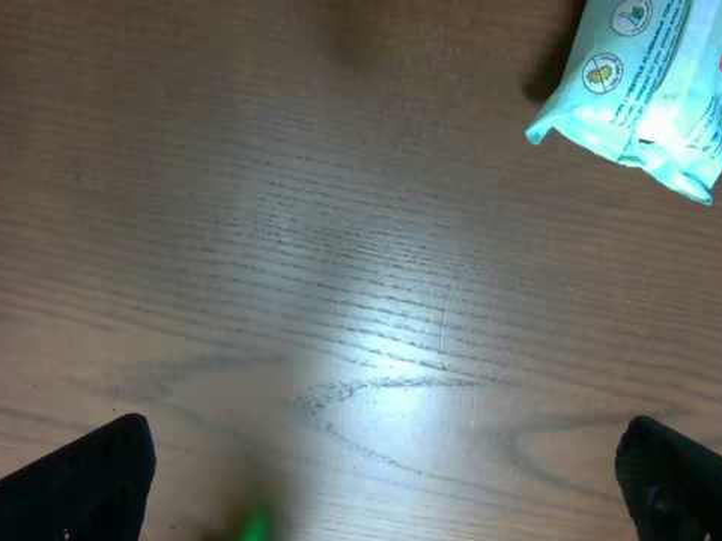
To face the green packet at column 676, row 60 head-on, the hand should translate 10cm right and 6cm up.
Only counting the approach direction, the green packet is forward of the fingertip plane by 11cm.
